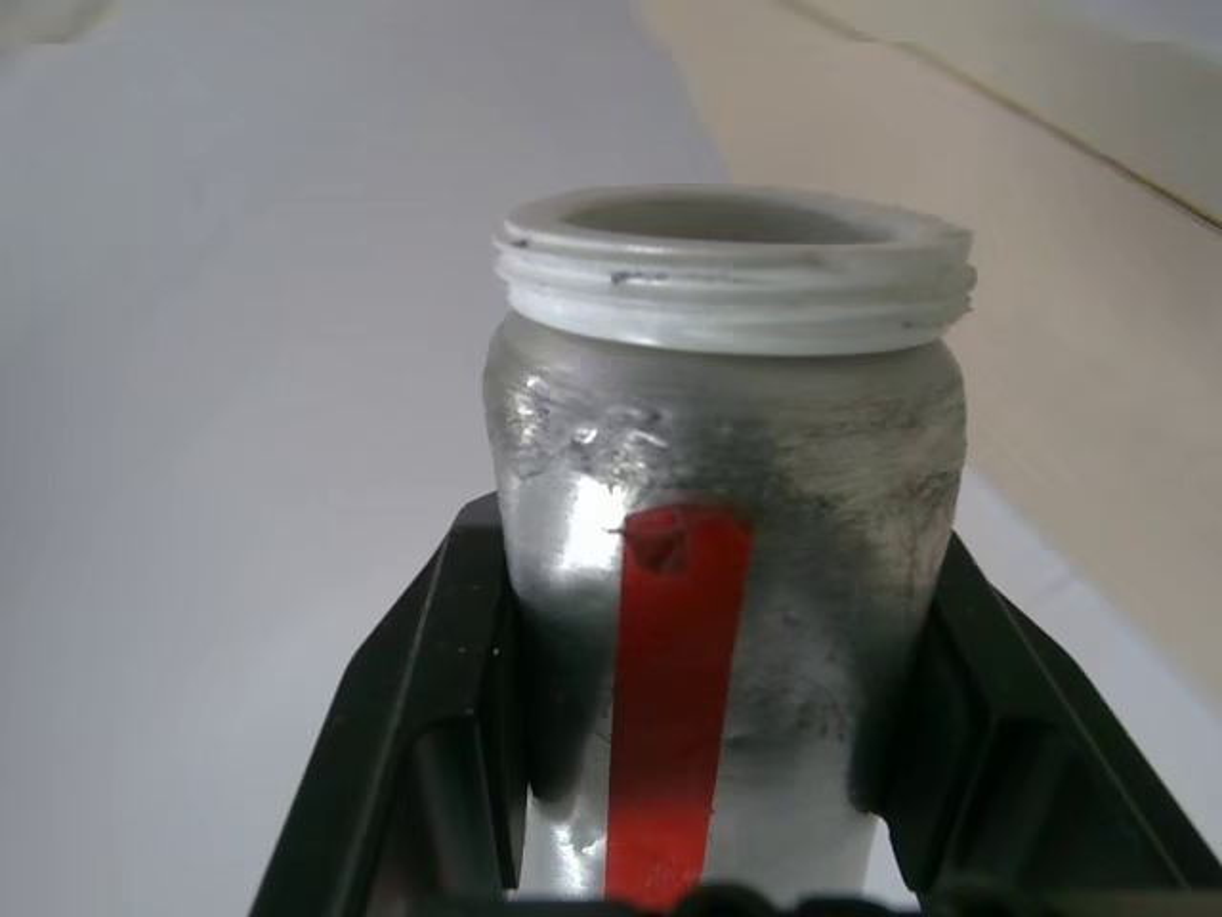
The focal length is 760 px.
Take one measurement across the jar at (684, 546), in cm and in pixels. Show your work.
Physical size ≈ 3.7 cm
Endpoints: (507, 538), (940, 558)
Apparent size = √((940 − 507)² + (558 − 538)²) = 433 px
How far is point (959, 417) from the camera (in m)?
0.063
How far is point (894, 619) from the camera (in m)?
0.063
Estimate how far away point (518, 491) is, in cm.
6.4
